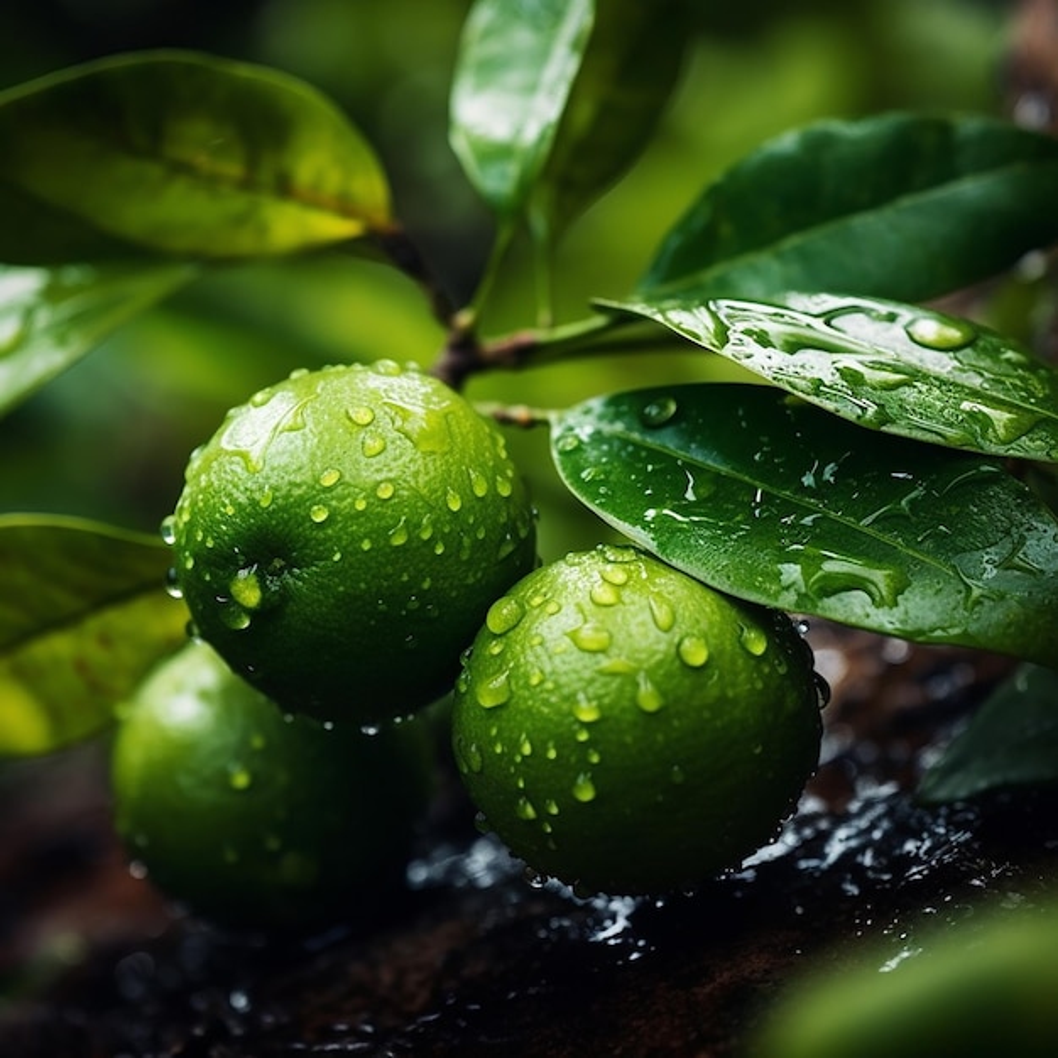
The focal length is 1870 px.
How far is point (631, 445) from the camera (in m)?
0.273
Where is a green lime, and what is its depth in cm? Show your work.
Position in the image: (632, 724)
Endpoints: (457, 693), (815, 751)
Apparent size = sqrt((815 - 457)**2 + (751 - 693)**2) = 363 px
Actual size ~ 4.8 cm
Distance = focal length * actual size / apparent size = 1870 * 4.8 / 363 = 24.7 cm
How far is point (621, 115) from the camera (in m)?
0.322
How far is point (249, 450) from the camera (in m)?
0.256
